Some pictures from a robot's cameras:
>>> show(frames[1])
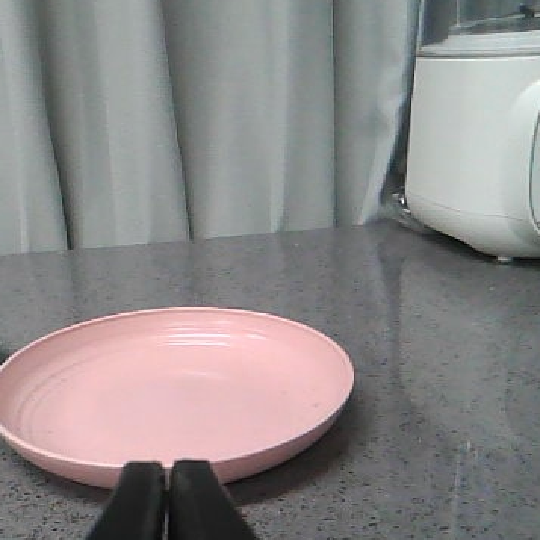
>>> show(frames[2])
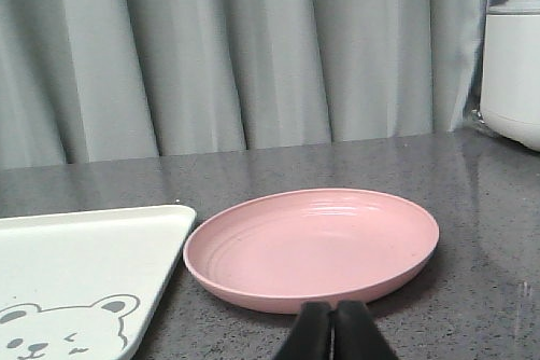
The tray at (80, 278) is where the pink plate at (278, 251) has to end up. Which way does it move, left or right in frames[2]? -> left
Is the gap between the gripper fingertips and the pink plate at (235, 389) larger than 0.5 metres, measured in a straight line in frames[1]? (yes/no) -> no
